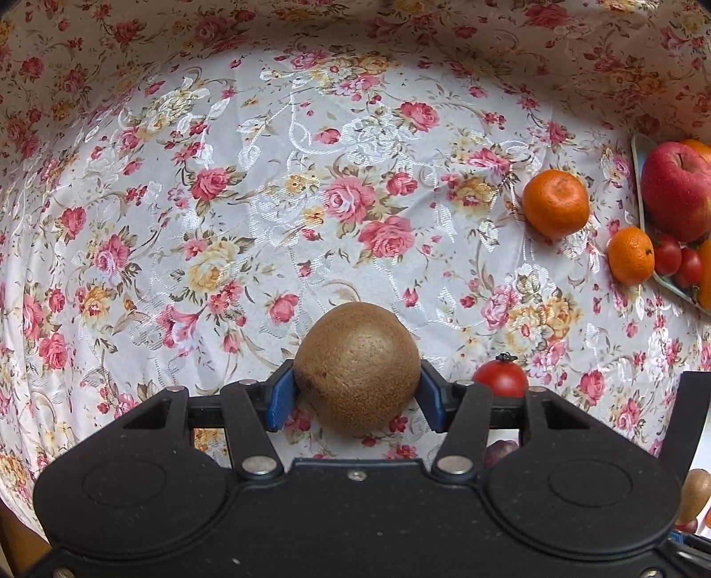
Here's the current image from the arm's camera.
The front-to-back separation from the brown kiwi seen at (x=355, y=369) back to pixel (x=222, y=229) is 49 millimetres.
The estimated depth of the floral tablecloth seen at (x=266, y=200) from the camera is 174 millimetres.
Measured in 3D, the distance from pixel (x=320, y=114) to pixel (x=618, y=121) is 266 millimetres.
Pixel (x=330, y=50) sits 195 millimetres from the camera.
